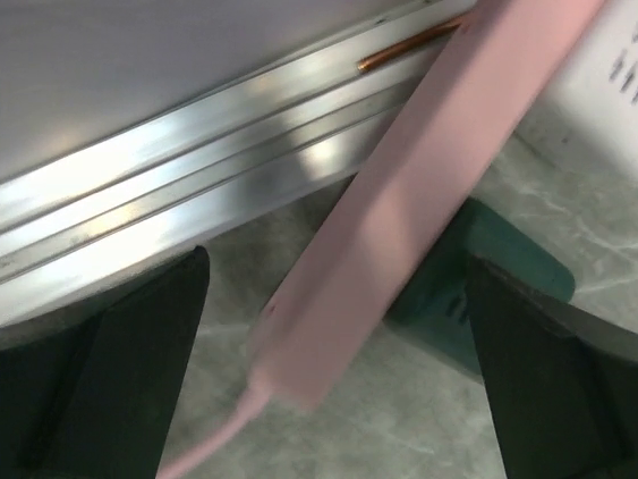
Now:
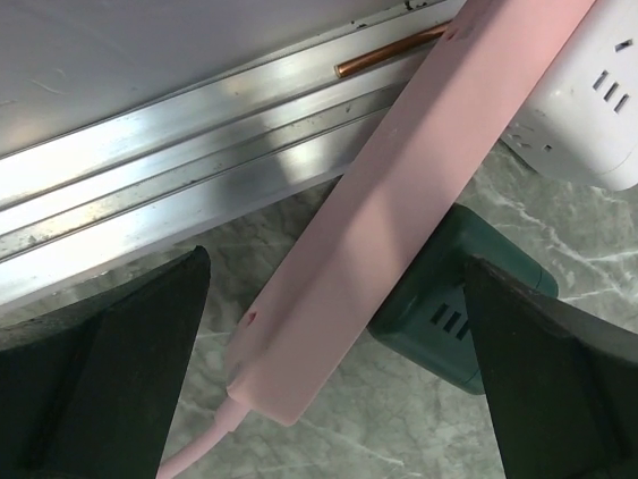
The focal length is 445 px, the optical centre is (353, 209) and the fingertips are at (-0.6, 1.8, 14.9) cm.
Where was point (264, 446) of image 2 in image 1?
[298, 435]
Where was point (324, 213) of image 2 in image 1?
[339, 210]
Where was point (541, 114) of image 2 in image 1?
[556, 107]
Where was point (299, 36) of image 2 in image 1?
[322, 34]
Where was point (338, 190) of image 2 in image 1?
[352, 187]
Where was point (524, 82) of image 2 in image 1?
[538, 75]
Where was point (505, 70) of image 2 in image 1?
[520, 64]
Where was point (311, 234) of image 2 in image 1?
[326, 230]
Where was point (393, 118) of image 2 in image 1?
[407, 114]
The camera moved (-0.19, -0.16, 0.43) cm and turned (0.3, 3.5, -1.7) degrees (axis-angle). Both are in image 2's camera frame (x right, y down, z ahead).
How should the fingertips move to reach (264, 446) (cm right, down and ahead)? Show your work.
Match in image 1: (298, 435)
Lens distortion: small
Without the rotation = (298, 435) rotated by (-0.3, -3.5, 1.7) degrees = (263, 438)
Disparity in y = 438 - 446 = -8 px, too small to triangulate
Depth by eye ≈ 21.1 cm
Right of the camera = (x - centre x) · depth / focal length = (264 - 353) · 21.1 / 445 = -4.2 cm
Down from the camera = (y - centre y) · depth / focal length = (446 - 209) · 21.1 / 445 = 11.2 cm
Offset = (right, down, depth) - fingertips = (-4.2, 11.2, 21.1) - (-0.6, 1.8, 14.9) = (-3.6, 9.4, 6.2) cm
Between the fingers? no
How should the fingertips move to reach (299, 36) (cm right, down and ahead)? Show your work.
Match in image 1: (322, 34)
Lens distortion: small
Without the rotation = (322, 34) rotated by (-0.3, -3.5, 1.7) degrees = (300, 34)
Disparity in y = 34 - 36 = -2 px, too small to triangulate
Depth by eye ≈ 17.0 cm
Right of the camera = (x - centre x) · depth / focal length = (299 - 353) · 17.0 / 445 = -2.1 cm
Down from the camera = (y - centre y) · depth / focal length = (36 - 209) · 17.0 / 445 = -6.6 cm
Offset = (right, down, depth) - fingertips = (-2.1, -6.6, 17.0) - (-0.6, 1.8, 14.9) = (-1.5, -8.4, 2.1) cm
Between the fingers? no
